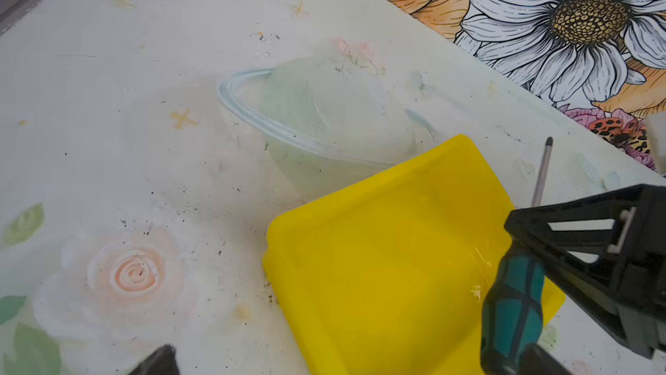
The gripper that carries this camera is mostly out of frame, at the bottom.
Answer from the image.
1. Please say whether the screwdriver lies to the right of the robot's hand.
Yes
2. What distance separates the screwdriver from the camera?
7.8 inches
